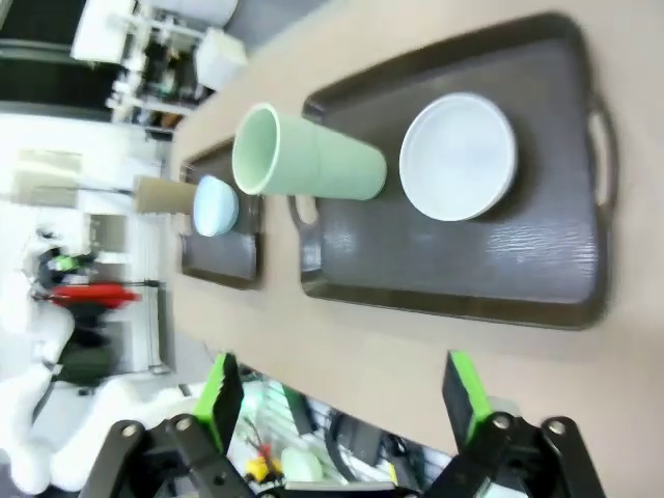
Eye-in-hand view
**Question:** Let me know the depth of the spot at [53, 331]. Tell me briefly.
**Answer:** Around 28.3 inches.

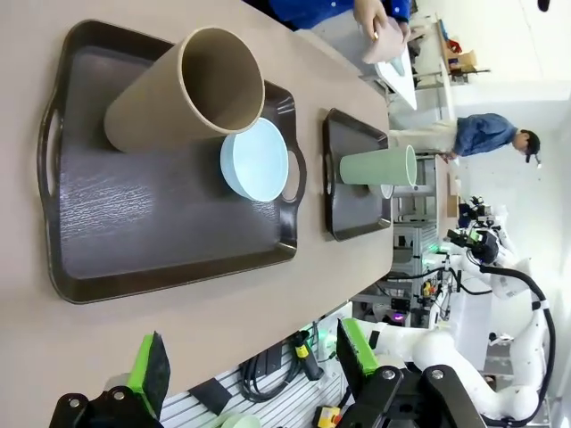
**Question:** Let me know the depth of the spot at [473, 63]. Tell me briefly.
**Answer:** Around 121.9 inches.

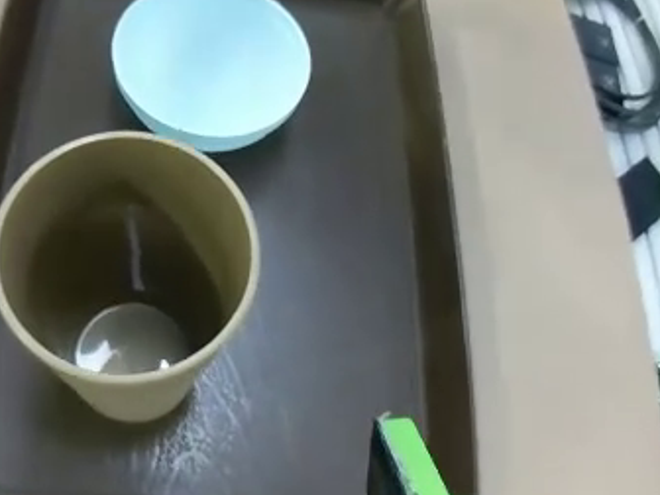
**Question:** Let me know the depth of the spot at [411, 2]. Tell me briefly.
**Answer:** Around 19.5 inches.

